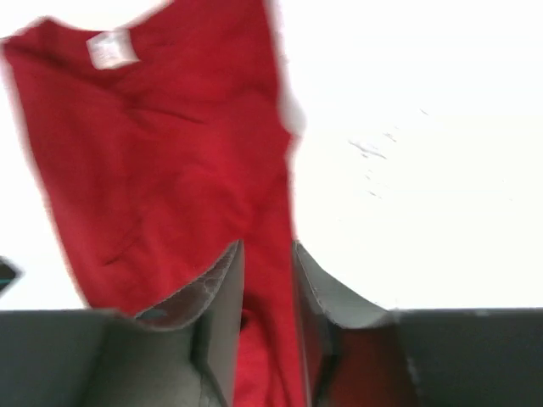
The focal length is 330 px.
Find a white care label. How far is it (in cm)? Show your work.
Position in the image: (110, 48)
Endpoints: (105, 31), (117, 67)
Span in the image = sqrt((117 - 105)**2 + (67 - 31)**2) = 38 px
Real span ~ 2.6 cm
Depth = focal length * real span / span in the image = 330 * 2.6 / 38 = 22.6 cm
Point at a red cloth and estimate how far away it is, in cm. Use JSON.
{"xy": [159, 152], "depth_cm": 24.1}
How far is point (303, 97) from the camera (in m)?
0.20
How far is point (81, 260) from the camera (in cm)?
28.5
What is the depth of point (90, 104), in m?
0.25
